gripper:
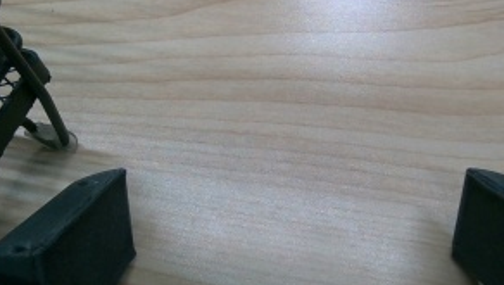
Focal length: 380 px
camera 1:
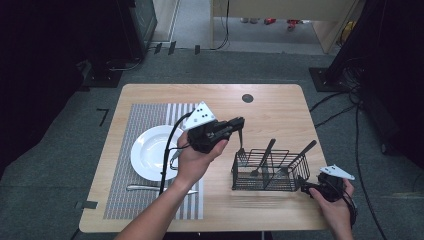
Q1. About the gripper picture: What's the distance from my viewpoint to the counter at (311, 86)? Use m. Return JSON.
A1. {"value_m": 0.121}

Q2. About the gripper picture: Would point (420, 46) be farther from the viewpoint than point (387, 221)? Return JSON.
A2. {"value": true}

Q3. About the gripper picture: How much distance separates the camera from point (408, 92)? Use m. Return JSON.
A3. {"value_m": 0.118}

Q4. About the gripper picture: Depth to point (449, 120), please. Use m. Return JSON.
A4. {"value_m": 0.112}

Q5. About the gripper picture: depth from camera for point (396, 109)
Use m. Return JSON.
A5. {"value_m": 0.115}

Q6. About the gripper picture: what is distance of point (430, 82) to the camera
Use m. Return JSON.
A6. {"value_m": 0.120}

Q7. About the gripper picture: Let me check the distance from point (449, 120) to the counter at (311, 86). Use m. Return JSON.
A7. {"value_m": 0.043}

